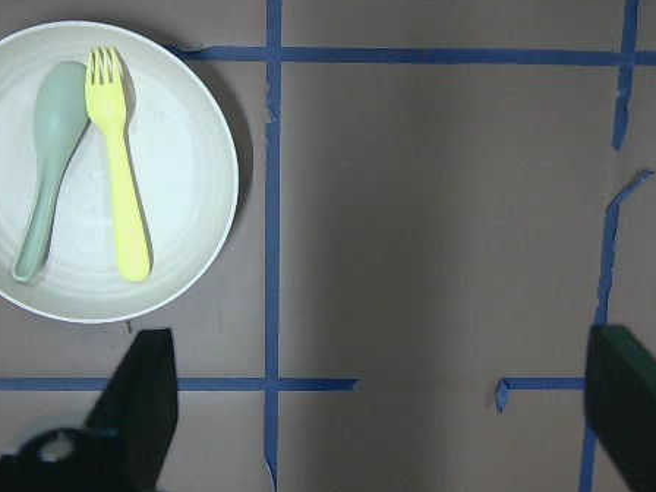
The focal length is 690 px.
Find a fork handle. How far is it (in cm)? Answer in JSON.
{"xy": [133, 261], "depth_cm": 46.7}
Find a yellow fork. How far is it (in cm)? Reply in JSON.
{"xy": [104, 71], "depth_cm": 44.1}
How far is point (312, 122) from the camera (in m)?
0.47
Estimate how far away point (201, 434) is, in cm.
50.8
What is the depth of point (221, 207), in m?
0.47
